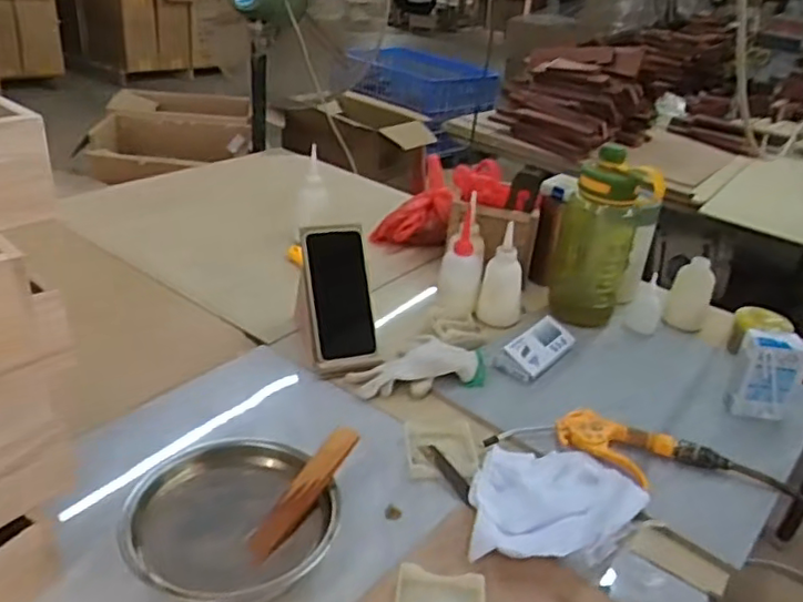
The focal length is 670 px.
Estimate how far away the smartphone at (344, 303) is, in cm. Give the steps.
Opposite edges: (329, 228), (348, 359)
True span across the line of sight: about 17.0 cm
Apparent span = sqrt((348 - 329)^2 + (359 - 228)^2) = 132 px
Distance from the camera = focal length * true span / apparent span = 670 * 17.0 / 132 = 86.3 cm
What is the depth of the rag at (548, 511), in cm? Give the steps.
Opposite edges: (468, 498), (649, 498)
True span across the line of sight: about 18.0 cm
Apparent span = 649 - 468 = 181 px
Distance from the camera = focal length * true span / apparent span = 670 * 18.0 / 181 = 66.6 cm
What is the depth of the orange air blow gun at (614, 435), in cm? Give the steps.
Opposite edges: (559, 418), (724, 470)
True span across the line of sight: about 19.2 cm
Apparent span = sqrt((724 - 559)^2 + (470 - 418)^2) = 173 px
Distance from the camera = focal length * true span / apparent span = 670 * 19.2 / 173 = 74.4 cm
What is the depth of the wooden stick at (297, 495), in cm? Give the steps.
Opposite edges: (351, 428), (253, 560)
True span across the line of sight: about 14.5 cm
Apparent span = sqrt((351 - 253)^2 + (560 - 428)^2) = 164 px
Distance from the camera = focal length * true span / apparent span = 670 * 14.5 / 164 = 59.2 cm
